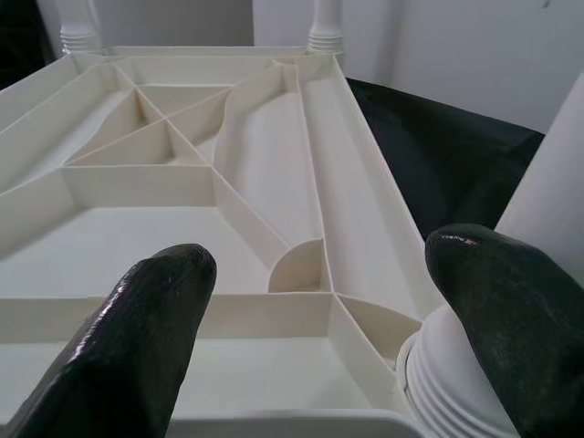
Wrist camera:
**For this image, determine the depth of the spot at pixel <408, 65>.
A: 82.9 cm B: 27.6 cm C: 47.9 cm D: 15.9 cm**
C: 47.9 cm

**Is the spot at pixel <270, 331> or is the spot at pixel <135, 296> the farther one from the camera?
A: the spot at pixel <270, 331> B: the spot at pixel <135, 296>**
A: the spot at pixel <270, 331>

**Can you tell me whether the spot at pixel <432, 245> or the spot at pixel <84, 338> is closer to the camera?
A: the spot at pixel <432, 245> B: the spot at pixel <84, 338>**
B: the spot at pixel <84, 338>

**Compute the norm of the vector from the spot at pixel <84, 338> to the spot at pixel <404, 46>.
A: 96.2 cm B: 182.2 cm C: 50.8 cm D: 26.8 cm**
C: 50.8 cm

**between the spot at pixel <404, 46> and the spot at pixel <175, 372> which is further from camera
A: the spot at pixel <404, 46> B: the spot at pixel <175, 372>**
A: the spot at pixel <404, 46>

